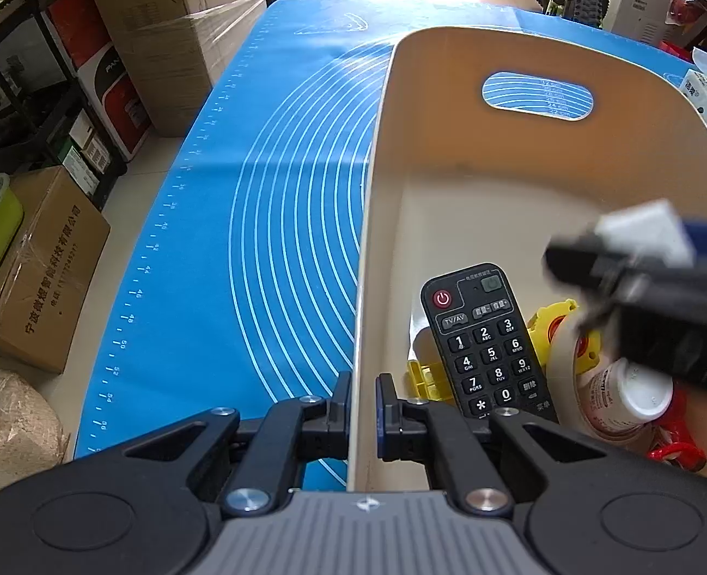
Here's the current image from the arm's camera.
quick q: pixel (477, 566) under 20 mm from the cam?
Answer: nope
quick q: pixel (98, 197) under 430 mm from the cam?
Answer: nope
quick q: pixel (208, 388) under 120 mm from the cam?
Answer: nope
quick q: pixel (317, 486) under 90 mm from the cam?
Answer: nope
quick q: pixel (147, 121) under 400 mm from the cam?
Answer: nope
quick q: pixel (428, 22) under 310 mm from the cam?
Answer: nope
